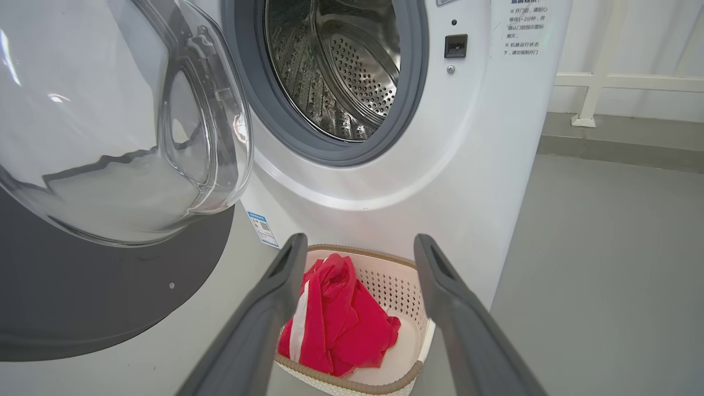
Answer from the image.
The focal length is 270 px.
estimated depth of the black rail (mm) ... black rail not found
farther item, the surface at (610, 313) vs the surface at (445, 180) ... surface at (610, 313)
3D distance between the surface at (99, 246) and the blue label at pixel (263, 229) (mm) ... 497
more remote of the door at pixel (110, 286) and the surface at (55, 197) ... door at pixel (110, 286)
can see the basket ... yep
